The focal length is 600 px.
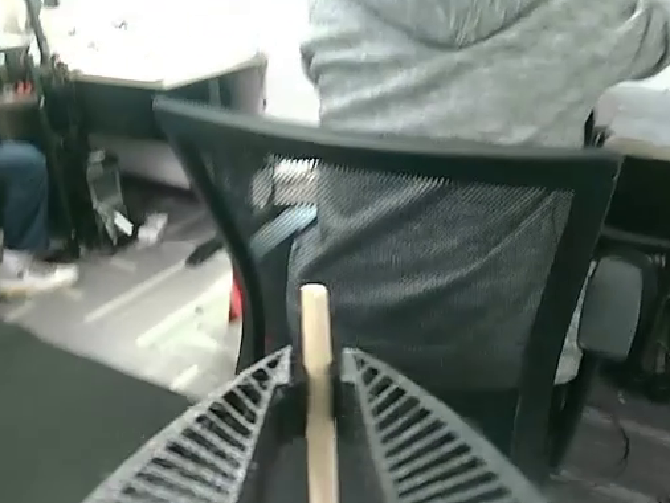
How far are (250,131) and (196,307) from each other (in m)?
1.393

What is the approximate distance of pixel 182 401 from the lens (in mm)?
520

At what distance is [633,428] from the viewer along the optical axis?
1350mm

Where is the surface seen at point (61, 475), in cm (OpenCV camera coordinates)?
(-20.4, 16.8, 45.4)

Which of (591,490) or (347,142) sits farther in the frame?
(591,490)

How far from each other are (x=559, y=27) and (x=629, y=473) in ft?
3.523

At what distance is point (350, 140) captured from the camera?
0.476 m

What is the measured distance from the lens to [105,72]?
168.7cm

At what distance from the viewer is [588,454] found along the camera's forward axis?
128.7cm

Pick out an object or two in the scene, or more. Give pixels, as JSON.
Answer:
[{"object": "mesh office chair", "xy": [462, 269]}]

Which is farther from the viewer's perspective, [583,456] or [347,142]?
[583,456]

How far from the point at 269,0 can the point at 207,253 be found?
84.6 cm

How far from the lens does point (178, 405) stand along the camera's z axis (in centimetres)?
51.7

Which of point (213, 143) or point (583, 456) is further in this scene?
point (583, 456)

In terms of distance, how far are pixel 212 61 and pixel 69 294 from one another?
2.764 feet

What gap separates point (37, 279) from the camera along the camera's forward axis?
1.903 m

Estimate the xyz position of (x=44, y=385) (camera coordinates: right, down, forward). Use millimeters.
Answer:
(-258, 119, 541)

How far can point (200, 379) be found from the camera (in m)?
1.551
